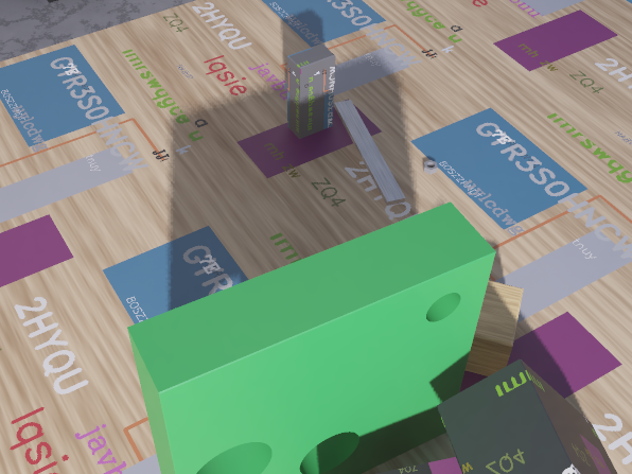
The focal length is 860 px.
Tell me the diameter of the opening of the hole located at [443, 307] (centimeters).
1.9 centimeters.
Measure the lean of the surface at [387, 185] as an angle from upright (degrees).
90 degrees.
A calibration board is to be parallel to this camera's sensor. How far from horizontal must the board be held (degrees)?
43 degrees.
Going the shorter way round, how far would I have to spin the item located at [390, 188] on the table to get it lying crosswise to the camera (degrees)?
72 degrees.
